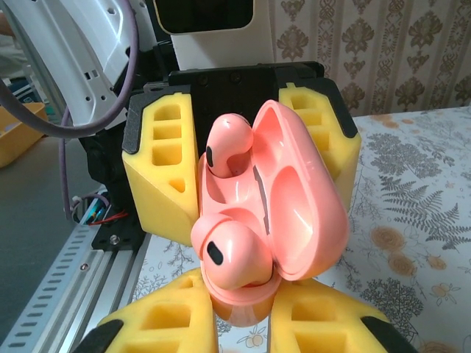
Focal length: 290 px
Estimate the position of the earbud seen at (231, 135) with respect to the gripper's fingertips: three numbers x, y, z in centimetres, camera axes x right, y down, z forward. -0.3, -4.8, -0.8
